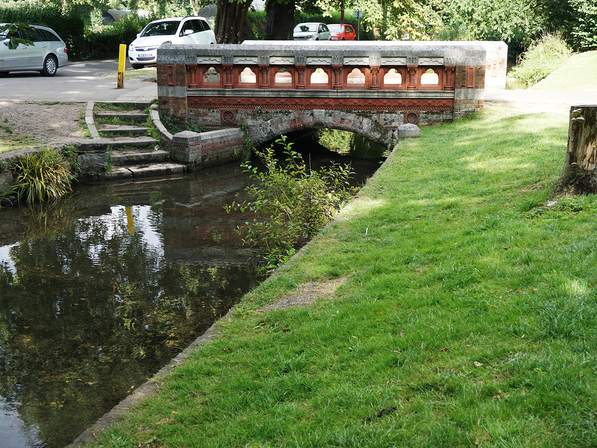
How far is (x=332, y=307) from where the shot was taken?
4.33m

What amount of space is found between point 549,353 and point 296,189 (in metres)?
4.83

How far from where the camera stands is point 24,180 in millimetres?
10099

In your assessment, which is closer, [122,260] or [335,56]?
[122,260]

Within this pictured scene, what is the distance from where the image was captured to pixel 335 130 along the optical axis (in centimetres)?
2089

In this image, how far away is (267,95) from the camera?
45.0 ft

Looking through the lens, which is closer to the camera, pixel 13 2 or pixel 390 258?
pixel 390 258

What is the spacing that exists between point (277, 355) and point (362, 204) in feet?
11.9

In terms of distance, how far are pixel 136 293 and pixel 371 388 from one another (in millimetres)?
4002

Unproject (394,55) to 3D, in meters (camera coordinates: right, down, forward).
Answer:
(2.32, -4.05, 13.01)

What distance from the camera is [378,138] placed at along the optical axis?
13776 mm

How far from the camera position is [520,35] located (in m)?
30.4

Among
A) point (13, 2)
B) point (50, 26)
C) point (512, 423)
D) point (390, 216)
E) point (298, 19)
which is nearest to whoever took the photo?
point (512, 423)

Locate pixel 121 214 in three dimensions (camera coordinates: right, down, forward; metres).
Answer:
(-3.12, -0.16, 9.63)

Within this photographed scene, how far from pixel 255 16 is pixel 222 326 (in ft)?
123

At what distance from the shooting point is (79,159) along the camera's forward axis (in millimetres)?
11534

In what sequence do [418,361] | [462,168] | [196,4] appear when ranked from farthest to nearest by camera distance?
[196,4], [462,168], [418,361]

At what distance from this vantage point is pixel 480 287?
4.06m

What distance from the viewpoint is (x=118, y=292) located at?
21.2ft

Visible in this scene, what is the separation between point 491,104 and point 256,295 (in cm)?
1059

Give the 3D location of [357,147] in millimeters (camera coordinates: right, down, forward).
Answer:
(1898, -2479, 17491)

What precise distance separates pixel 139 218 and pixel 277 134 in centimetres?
557
